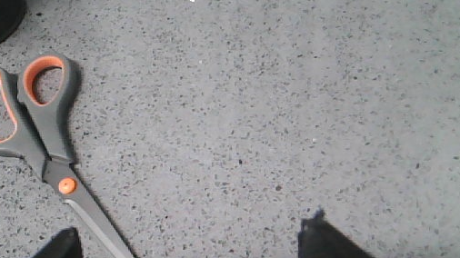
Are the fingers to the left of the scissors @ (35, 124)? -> No
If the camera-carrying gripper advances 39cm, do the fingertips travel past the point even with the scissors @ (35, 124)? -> Yes
